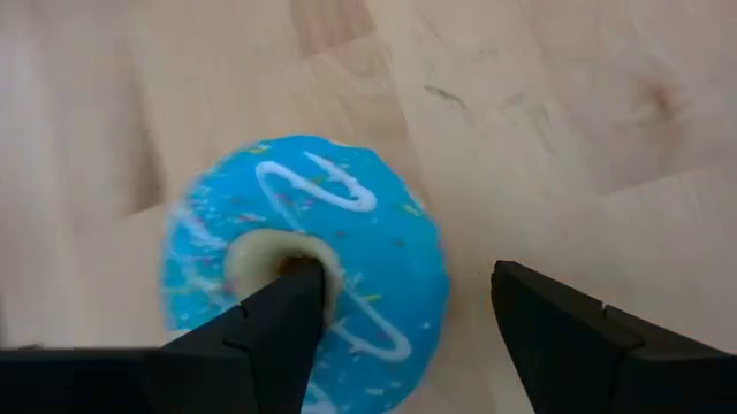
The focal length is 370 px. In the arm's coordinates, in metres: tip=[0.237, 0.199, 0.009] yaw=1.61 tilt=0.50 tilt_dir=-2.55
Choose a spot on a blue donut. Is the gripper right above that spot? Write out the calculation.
Blue donut: pixel (386, 259)
Spot straight below the gripper: (406, 271)
Error right in the picture ≈ -0.002 m
Error up in the picture ≈ 0.004 m
Picture right, in the arm's axes = (cos(yaw), sin(yaw)) = (cos(1.61), sin(1.61)) = (-0.039, 0.999)
Picture up, in the arm's axes = (-sin(yaw), cos(yaw)) = (-0.999, -0.039)
Move = error right × picture right + error up × picture up = -0.002 × (-0.039, 0.999) + 0.004 × (-0.999, -0.039) = (-0.004, -0.002) m
Target = tip + move = (0.237, 0.199) + (-0.004, -0.002) = (0.233, 0.197) m
Length of the move = √((-0.004)² + (-0.002)²) = 0.004 m
Lined up (within 0.02 m)? 0.004 < 0.02, so yes
